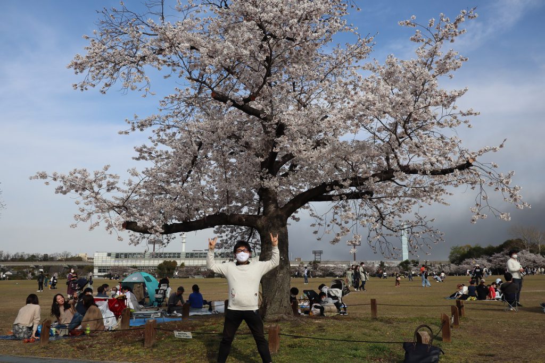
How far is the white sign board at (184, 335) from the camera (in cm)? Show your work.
Edge pixels: (173, 334), (192, 335)
Physical size ≈ 39.5 cm
Size in pixels = √((192 - 173)² + (335 - 334)²) = 19 px
Focal length ≈ 430 px
Distance = focal length · physical size / size in pixels = 430 · 39.5 / 19 = 893.9 cm
